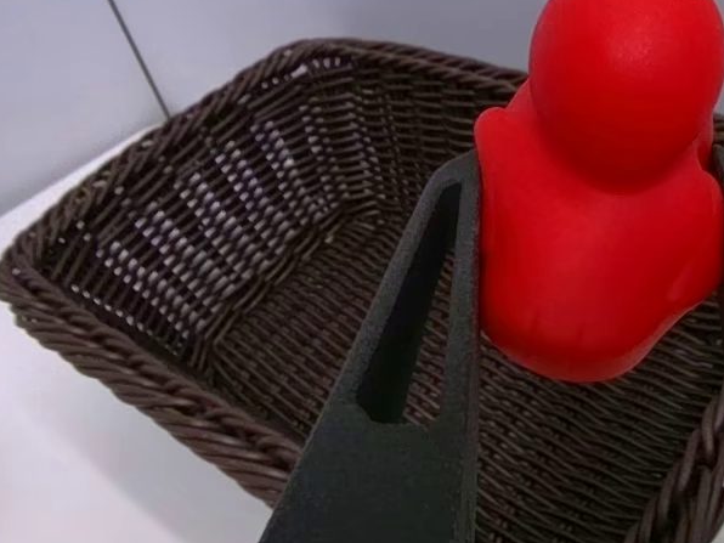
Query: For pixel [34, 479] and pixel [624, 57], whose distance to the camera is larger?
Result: pixel [34, 479]
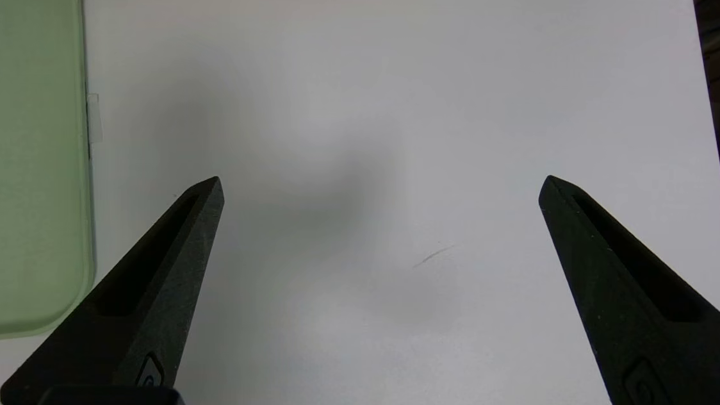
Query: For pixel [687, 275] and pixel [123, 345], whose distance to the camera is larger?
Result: pixel [687, 275]
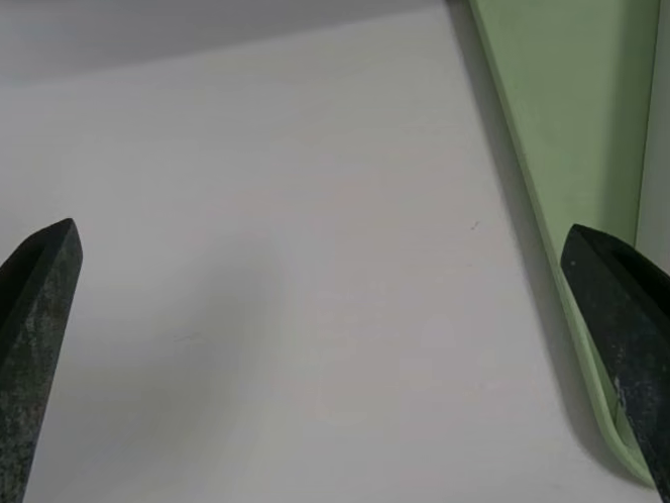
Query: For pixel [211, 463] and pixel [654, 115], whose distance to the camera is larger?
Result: pixel [654, 115]
